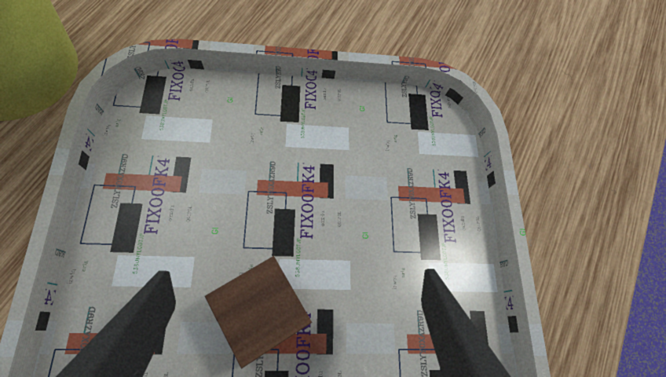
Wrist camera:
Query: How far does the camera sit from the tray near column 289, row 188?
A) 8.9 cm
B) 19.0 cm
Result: B) 19.0 cm
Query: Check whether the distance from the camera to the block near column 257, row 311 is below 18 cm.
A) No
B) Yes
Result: B) Yes
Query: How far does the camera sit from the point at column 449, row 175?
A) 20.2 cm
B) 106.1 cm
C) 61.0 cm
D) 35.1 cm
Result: A) 20.2 cm
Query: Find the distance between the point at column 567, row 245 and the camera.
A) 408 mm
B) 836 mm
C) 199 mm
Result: C) 199 mm
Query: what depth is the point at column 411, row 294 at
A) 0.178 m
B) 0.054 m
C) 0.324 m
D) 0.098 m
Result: A) 0.178 m
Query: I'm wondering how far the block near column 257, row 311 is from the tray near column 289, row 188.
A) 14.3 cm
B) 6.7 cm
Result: B) 6.7 cm
